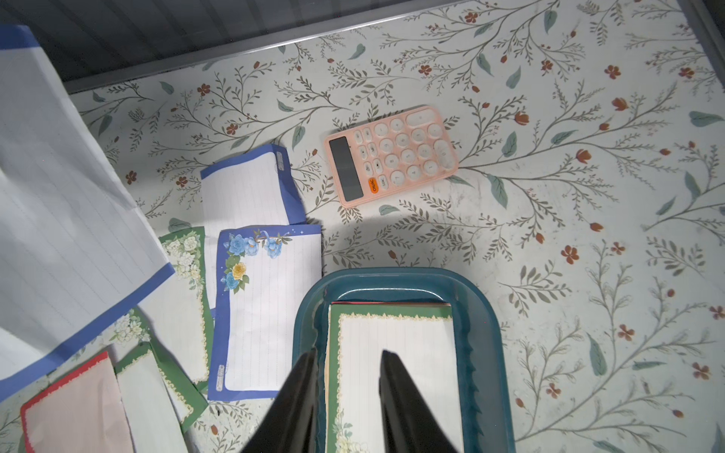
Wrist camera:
**Question:** Which horizontal and vertical shift centers the end effector on the pinkish red-edged sheet located at x=74, y=407?
**Answer:** Left 12.1 inches; down 8.2 inches.

**Question:** Tell me whether the blue-floral sheet located at x=266, y=306 or the green-bordered sheets located at x=184, y=314 is closer to the end effector's fingertips.
**Answer:** The blue-floral sheet.

**Question:** how far left right up down to get on the peach calculator located at x=392, y=152
**Answer:** Right 1.8 inches; up 1.0 inches.

**Question:** how much distance between gripper fingers and the storage box located at x=482, y=314
**Answer:** Approx. 6.2 inches.

**Question:** how much further forward from the fingertips to the peach calculator located at x=392, y=152
**Answer:** Approx. 9.1 inches.

**Question:** Tell me the along-axis distance from the gripper's tips to the pinkish red-edged sheet located at x=74, y=407.
**Answer:** Approx. 3.9 inches.

